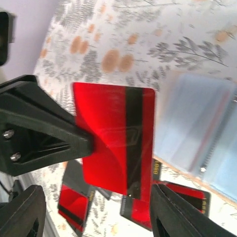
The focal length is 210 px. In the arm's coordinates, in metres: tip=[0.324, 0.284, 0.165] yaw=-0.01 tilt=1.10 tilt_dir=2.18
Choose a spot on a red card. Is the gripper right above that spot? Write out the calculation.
Red card: pixel (117, 138)
Where the gripper would land: (231, 199)
Offset right in the picture ≈ -0.015 m
Offset up in the picture ≈ 0.035 m
Picture right, in the arm's axes = (cos(yaw), sin(yaw)) = (cos(-0.01), sin(-0.01)) = (1.000, -0.010)
Picture up, in the arm's axes = (-sin(yaw), cos(yaw)) = (0.010, 1.000)
Move = offset right * picture right + offset up * picture up = -0.015 * (1.000, -0.010) + 0.035 * (0.010, 1.000) = (-0.015, 0.035) m
New position = tip + move = (0.324, 0.284) + (-0.015, 0.035) = (0.309, 0.319) m
Distance to move = sqrt((-0.015)^2 + 0.035^2) = 0.038 m
Lined up (within 0.02 m)? 0.038 >= 0.02, so no
